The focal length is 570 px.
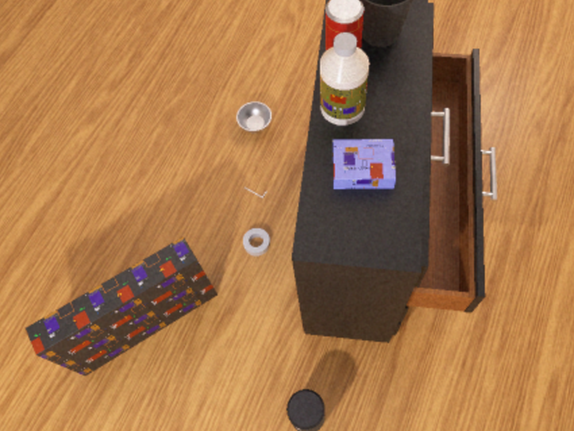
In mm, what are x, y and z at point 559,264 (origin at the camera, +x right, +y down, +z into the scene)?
(576, 103, 1181)

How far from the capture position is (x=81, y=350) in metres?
1.04

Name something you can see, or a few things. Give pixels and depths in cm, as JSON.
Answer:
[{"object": "bowl", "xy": [254, 116], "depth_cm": 138.1}, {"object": "box", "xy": [363, 164], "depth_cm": 78.7}]

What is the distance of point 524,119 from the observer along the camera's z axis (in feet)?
4.38

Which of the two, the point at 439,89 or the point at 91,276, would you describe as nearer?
the point at 439,89

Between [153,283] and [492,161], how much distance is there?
2.067 ft

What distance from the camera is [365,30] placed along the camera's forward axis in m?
0.89

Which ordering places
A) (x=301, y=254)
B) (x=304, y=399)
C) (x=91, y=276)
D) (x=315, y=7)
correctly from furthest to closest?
(x=315, y=7)
(x=91, y=276)
(x=304, y=399)
(x=301, y=254)

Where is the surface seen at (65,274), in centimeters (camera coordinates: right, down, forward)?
(-47.6, 12.7, 124.4)

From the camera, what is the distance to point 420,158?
81.9 centimetres

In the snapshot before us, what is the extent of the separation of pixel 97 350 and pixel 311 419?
1.381 ft

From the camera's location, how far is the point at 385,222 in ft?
2.56

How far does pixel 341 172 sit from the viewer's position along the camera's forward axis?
0.78m

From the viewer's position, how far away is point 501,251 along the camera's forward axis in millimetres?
1200

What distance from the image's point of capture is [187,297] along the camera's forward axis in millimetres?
1120

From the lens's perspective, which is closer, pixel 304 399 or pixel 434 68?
pixel 304 399

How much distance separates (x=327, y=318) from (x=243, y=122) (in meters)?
0.57

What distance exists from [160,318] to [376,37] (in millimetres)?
664
